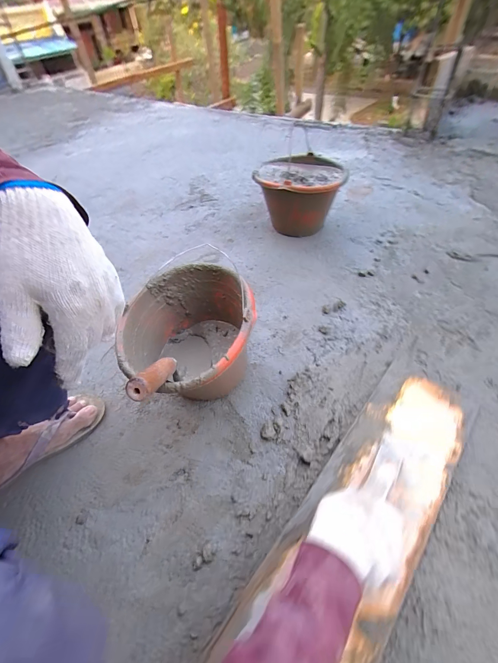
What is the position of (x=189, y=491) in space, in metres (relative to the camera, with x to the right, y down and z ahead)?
(-0.094, 0.254, 0.484)

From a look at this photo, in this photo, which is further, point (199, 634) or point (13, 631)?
point (199, 634)

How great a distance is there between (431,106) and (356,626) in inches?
73.61

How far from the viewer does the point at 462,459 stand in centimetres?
47.4

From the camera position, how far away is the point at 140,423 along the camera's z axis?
1.829 ft

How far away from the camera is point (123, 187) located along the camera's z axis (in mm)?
1225

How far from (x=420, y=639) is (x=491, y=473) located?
245 mm

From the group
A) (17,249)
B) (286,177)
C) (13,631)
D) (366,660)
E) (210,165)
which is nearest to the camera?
(13,631)

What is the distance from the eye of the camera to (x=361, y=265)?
0.80m

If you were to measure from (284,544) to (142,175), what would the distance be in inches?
53.36

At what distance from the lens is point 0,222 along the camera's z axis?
0.761 feet

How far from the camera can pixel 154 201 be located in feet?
3.72

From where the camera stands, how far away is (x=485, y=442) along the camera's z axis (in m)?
0.49

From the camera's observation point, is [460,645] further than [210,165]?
No

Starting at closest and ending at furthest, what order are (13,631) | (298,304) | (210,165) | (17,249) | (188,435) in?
(13,631) < (17,249) < (188,435) < (298,304) < (210,165)

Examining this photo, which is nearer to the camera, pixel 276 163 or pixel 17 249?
pixel 17 249

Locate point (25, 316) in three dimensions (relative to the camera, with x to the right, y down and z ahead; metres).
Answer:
(-0.181, -0.012, 0.247)

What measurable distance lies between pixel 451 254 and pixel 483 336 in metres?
0.28

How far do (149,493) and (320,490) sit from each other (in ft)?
0.88

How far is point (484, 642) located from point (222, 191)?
126.1cm

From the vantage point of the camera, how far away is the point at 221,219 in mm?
1026

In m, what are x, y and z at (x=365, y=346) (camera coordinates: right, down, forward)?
(0.242, 0.032, 0.636)

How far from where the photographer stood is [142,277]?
0.85 m
